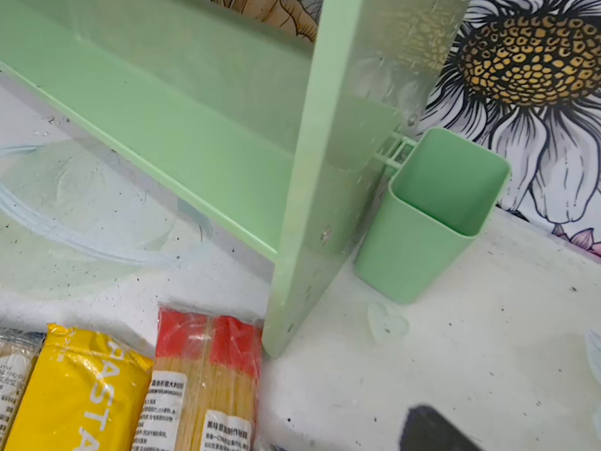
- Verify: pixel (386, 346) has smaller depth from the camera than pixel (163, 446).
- No.
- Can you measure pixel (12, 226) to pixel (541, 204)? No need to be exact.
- 51 cm.
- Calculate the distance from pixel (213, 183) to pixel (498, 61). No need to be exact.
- 29 cm.
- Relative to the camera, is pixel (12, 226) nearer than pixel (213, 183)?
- No.
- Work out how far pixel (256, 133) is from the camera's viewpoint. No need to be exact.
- 30 cm.
